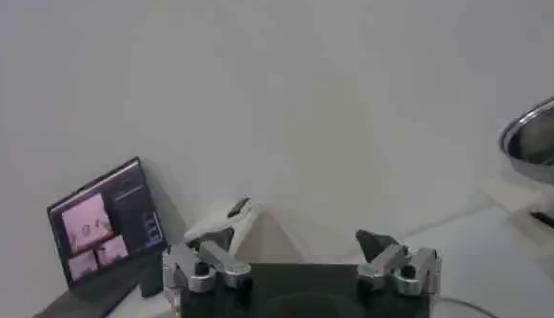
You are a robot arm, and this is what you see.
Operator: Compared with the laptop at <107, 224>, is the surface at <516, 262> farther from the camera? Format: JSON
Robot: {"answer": false}
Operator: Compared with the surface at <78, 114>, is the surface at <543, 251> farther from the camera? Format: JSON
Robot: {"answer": false}
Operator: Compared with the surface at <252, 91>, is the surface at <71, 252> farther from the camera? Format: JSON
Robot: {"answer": true}
